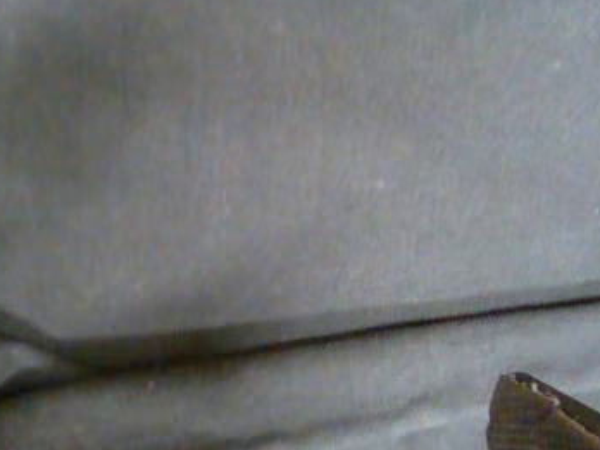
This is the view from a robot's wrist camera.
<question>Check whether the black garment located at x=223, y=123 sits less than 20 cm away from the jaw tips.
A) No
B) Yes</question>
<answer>B</answer>
